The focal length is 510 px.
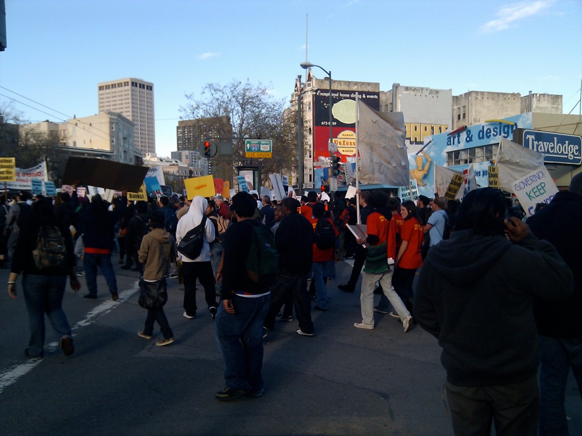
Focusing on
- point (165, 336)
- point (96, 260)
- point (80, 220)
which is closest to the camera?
point (165, 336)

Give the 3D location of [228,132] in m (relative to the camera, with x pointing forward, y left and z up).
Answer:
(39.44, 4.90, 6.67)

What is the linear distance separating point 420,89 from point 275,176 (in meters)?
62.1

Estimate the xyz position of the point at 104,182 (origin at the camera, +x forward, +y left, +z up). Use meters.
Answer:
(11.91, 4.40, 0.84)

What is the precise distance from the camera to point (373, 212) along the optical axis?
24.0 feet

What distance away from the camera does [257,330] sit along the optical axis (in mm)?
4758

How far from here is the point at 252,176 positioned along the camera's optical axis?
24.1 m

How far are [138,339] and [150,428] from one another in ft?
9.12

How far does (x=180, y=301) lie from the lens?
9.41 meters

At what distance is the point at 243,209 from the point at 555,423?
3.03 m

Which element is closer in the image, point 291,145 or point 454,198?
point 454,198

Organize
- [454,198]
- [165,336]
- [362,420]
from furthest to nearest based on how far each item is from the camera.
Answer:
[454,198], [165,336], [362,420]

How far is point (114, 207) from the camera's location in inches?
484

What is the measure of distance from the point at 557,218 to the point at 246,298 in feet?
8.71

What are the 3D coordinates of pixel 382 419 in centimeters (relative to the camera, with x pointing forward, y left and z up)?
(428, -78, -171)

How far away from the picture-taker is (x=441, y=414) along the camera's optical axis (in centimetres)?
439

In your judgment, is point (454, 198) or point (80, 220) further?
point (454, 198)

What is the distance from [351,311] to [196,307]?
2561mm

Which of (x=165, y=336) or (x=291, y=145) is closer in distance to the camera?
(x=165, y=336)

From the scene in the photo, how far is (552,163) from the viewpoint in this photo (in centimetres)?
2017

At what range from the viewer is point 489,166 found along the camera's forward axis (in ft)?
38.8

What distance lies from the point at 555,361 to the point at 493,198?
56.0 inches

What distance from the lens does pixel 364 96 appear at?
78750mm
